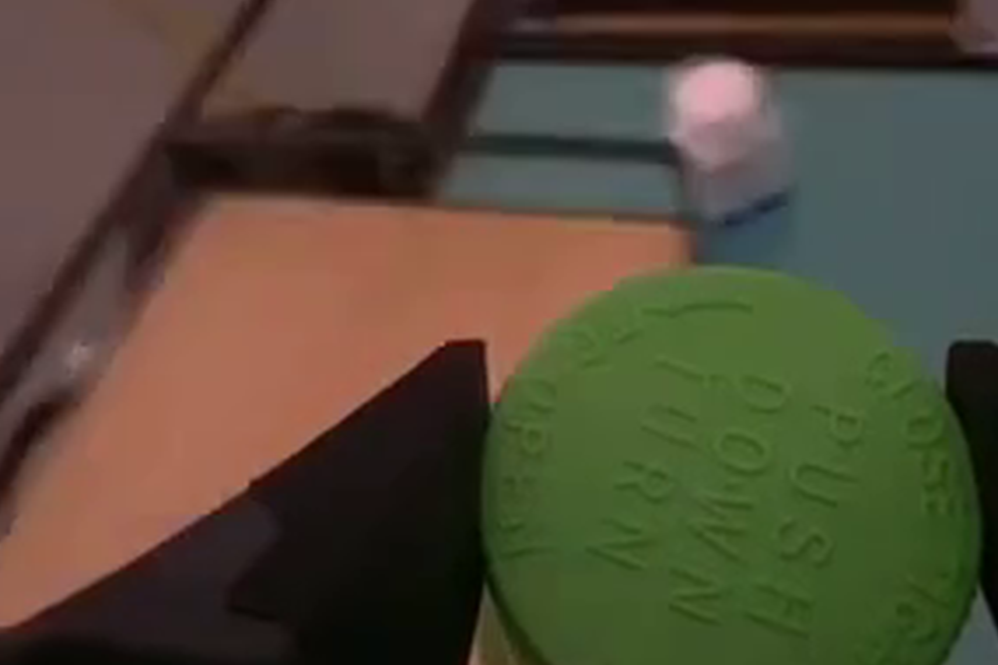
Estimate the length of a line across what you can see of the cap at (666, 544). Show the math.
Actual span ≈ 4.0 cm
Edge pixels: (484, 544), (982, 544)
Apparent span = 982 - 484 = 498 px
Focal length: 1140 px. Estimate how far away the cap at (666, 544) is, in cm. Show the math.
Depth = focal length × actual span / apparent span = 1140 × 4.0 / 498 = 9.2 cm
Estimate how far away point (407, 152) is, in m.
0.623
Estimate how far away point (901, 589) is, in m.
0.088
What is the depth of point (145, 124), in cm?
220.6
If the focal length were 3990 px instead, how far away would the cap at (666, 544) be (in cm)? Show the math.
Depth = focal length × actual span / apparent span = 3990 × 4.0 / 498 = 32.0 cm
